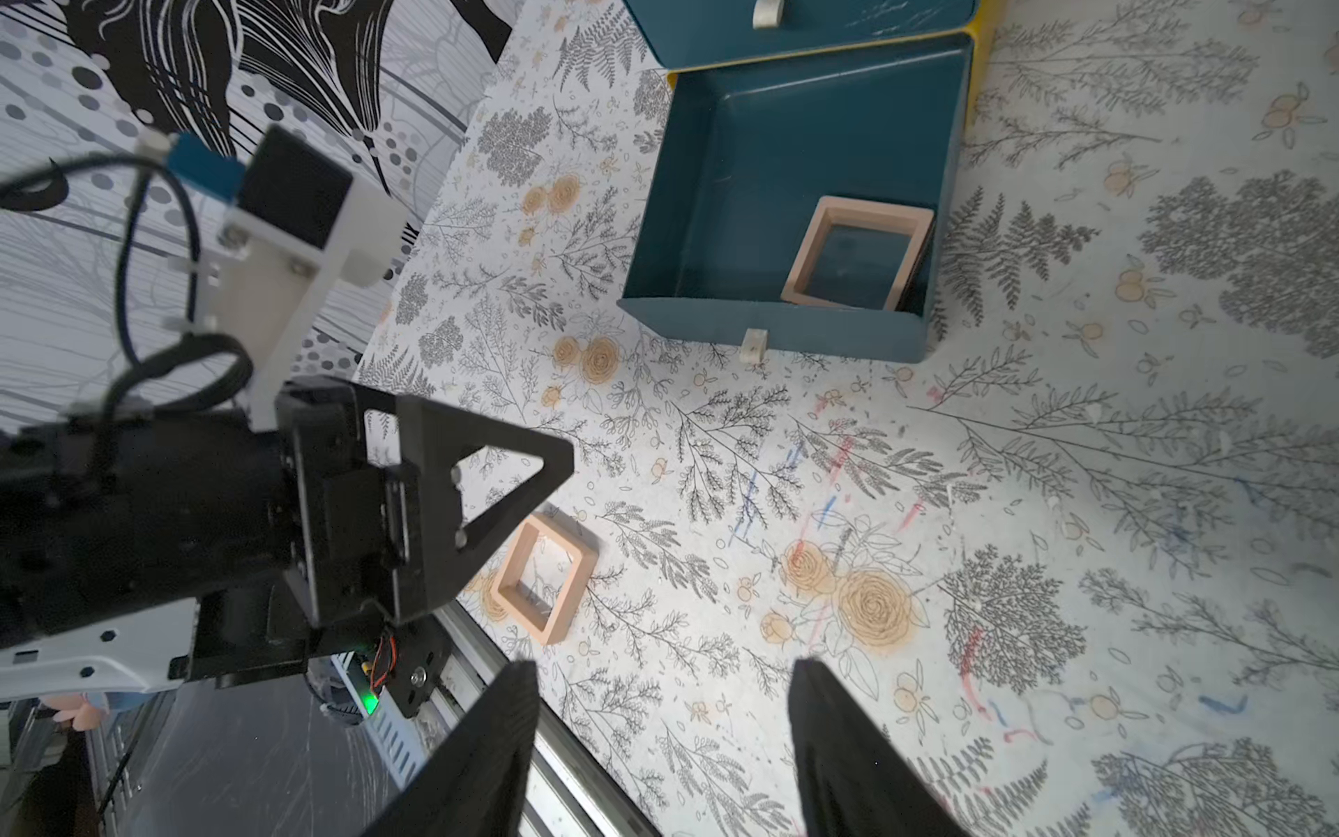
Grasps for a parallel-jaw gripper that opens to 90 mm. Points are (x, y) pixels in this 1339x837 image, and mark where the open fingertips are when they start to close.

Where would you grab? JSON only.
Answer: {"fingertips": [[720, 351], [768, 299]]}

